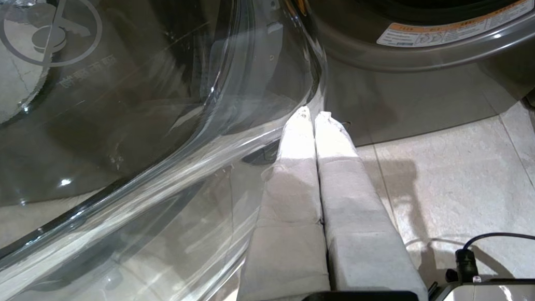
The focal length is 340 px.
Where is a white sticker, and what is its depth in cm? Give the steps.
Location: (402, 36)
Endpoints: (376, 42), (530, 10)
Apparent span = √((530 − 376)² + (42 − 10)²) = 157 px
Real span ≈ 25.2 cm
Depth = focal length × real span / apparent span = 340 × 25.2 / 157 = 54.6 cm
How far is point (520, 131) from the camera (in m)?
0.837
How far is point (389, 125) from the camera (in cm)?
73.9
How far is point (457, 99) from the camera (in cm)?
69.3
